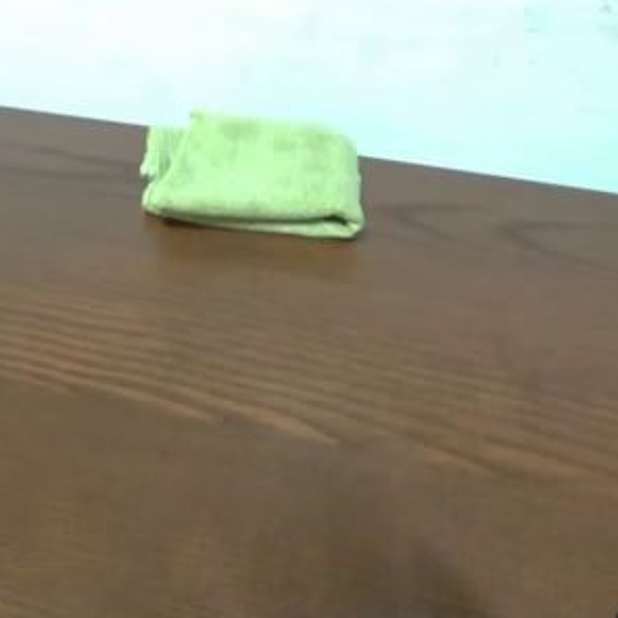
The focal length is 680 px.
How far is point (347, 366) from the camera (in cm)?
37.0
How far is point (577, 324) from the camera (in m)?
0.412
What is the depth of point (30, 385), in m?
0.343
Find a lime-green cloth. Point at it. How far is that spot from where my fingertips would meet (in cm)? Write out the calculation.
Where the fingertips would meet: at (287, 617), depth ≈ 9.5 cm
Lime-green cloth: at (245, 174), depth ≈ 47.0 cm
Forward = object depth - fingertip depth = 47.0 - 9.5 = 37.5 cm
Right of the fingertips ≈ -3.3 cm
Down from the fingertips ≈ -17.5 cm
Total distance = √(forward² + right² + down²) = √(37.5² + (-3.3)² + (-17.5)²) = 41.5 cm
